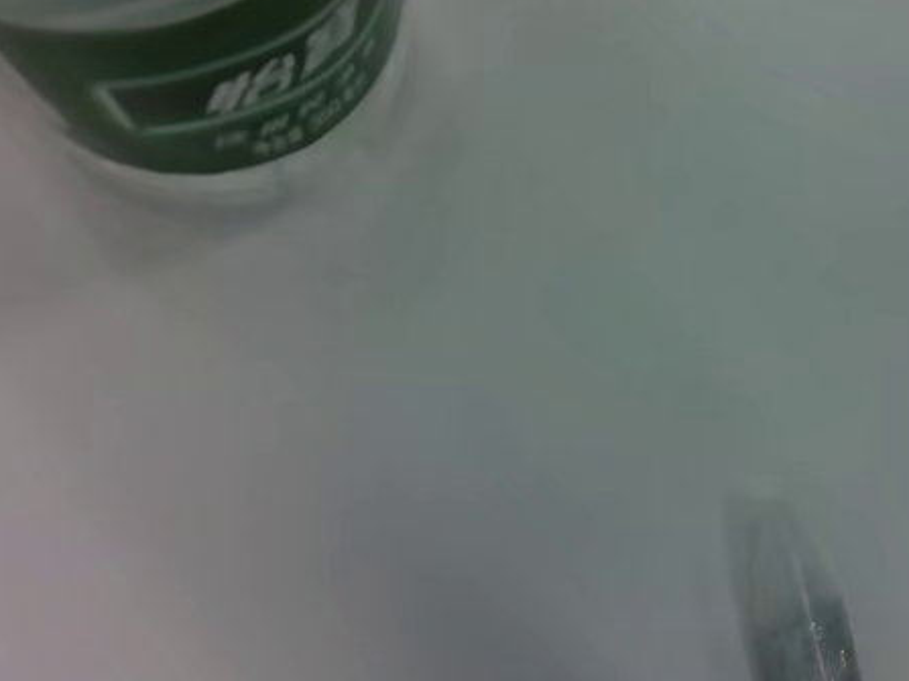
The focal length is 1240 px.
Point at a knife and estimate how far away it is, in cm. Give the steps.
Location: (802, 637)
Edges: (747, 652), (848, 629)
Size in the image = √((848 - 747)² + (652 - 629)²) = 104 px
Physical size ≈ 1.7 cm
Distance = focal length × physical size / size in the image = 1240 × 1.7 / 104 = 20.3 cm
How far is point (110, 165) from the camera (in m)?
0.180
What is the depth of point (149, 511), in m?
0.197
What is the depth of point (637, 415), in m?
0.208
